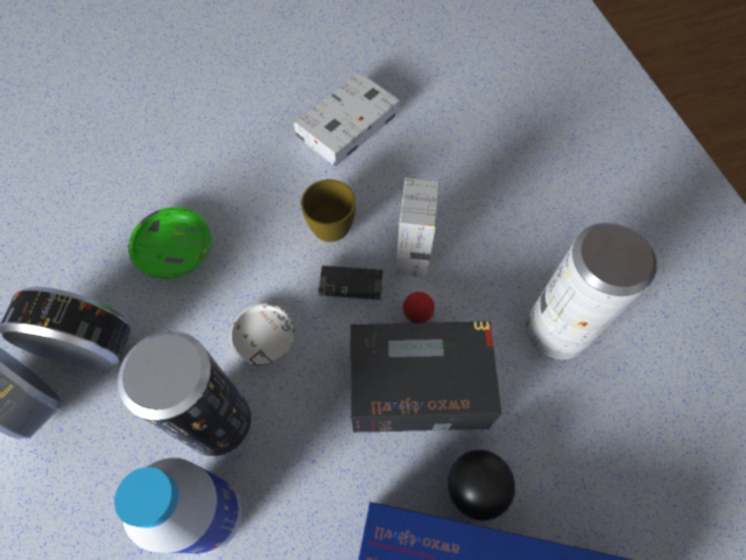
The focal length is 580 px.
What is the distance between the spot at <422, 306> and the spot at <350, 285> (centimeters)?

Approx. 6.6 centimeters

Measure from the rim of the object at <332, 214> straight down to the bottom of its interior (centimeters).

Approx. 3.1 centimeters

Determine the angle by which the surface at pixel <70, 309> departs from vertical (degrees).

Approx. 63 deg

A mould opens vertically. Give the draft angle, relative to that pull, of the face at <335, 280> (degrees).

Approx. 90 deg

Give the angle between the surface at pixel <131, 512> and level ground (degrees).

Approx. 0 deg

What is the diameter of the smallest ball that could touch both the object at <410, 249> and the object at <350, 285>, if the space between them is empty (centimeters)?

Approx. 1.1 centimeters

